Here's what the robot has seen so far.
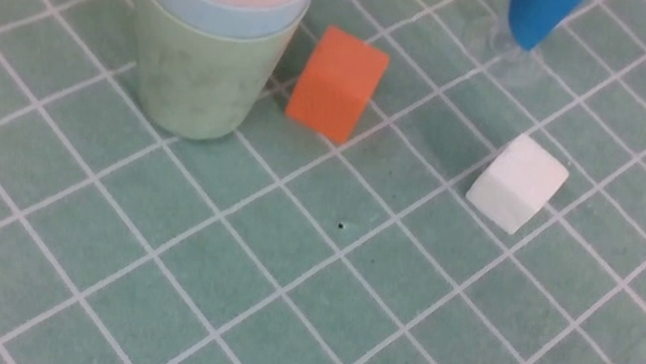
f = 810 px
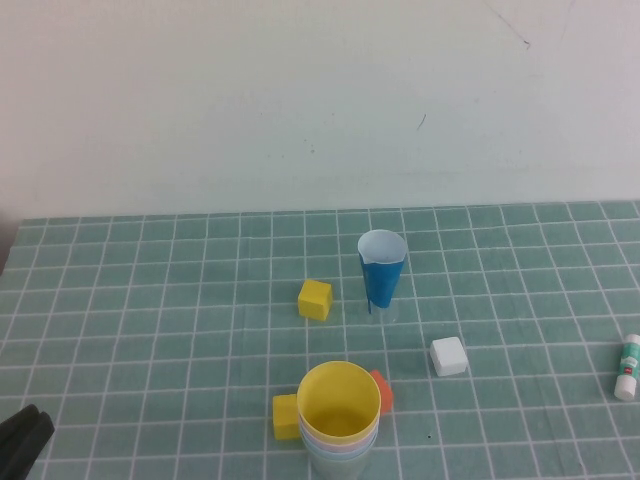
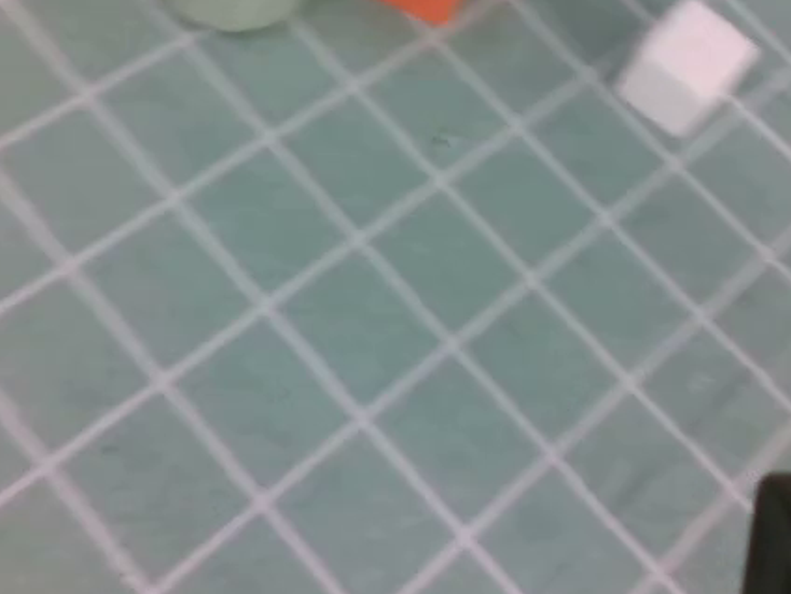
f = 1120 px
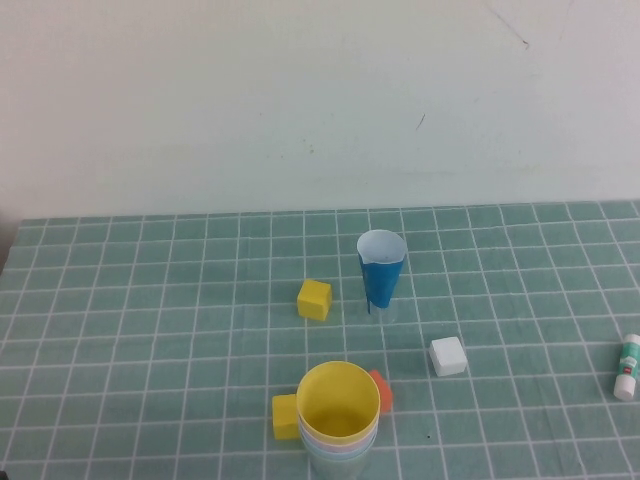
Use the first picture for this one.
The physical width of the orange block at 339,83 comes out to 3.5 centimetres.
